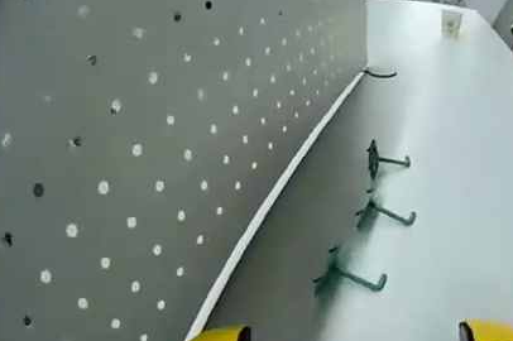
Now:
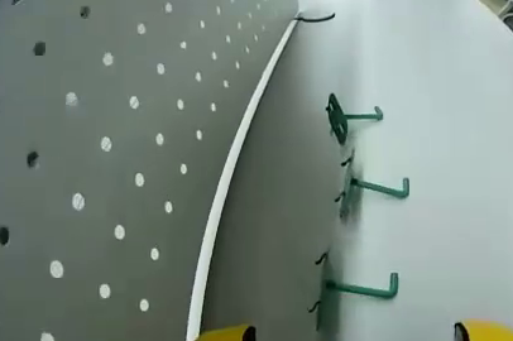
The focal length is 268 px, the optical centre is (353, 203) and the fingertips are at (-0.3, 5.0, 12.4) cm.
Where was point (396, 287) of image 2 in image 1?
[383, 284]
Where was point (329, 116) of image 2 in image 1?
[368, 157]
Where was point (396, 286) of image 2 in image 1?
[383, 283]
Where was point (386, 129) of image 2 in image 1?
[411, 174]
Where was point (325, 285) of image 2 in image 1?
[331, 267]
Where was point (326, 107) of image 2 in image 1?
[367, 149]
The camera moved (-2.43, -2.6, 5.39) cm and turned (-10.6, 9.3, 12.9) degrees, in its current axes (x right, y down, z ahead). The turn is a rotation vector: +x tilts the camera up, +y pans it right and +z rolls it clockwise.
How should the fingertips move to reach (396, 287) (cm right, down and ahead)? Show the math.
Same point in image 1: (383, 284)
Lens distortion: small
With the camera's turn undone = (383, 284) rotated by (10.6, -9.3, -12.9) degrees = (350, 229)
Shift in y = 229 - 287 = -58 px
Pixels from centre = 229 - 203 = 26 px
Depth = (focal length × move down - pixels from centre × move ahead) / shift = (268 × (-2.6) - 26 × 5.39) / (-58) = (-696.8 - 140.14) / (-58) = -836.94 / (-58) = 14.4 cm
Right of the camera ≈ 2.4 cm
Down from the camera ≈ 4.7 cm
From the fingertips = (right, down, depth) - fingertips = (2.4, 4.7, 14.4) - (-0.3, 5.0, 12.4) = (2.7, -0.3, 2.0) cm
If I closed now, would that point be between the fingertips? no
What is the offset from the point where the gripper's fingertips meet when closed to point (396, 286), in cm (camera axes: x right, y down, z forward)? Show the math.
Same point in image 1: (383, 283)
Lens distortion: small
With the camera's turn undone = (383, 283) rotated by (10.6, -9.3, -12.9) degrees = (350, 228)
Shift in y = 228 - 286 = -58 px
Pixels from centre = 228 - 203 = 25 px
Depth = (focal length × move down - pixels from centre × move ahead) / shift = (268 × (-2.6) - 25 × 5.39) / (-58) = (-696.8 - 134.75) / (-58) = -831.55 / (-58) = 14.3 cm
Right of the camera ≈ 2.4 cm
Down from the camera ≈ 4.6 cm
From the fingertips = (right, down, depth) - fingertips = (2.4, 4.6, 14.3) - (-0.3, 5.0, 12.4) = (2.7, -0.4, 1.9) cm
If I closed now, would that point be between the fingertips? no
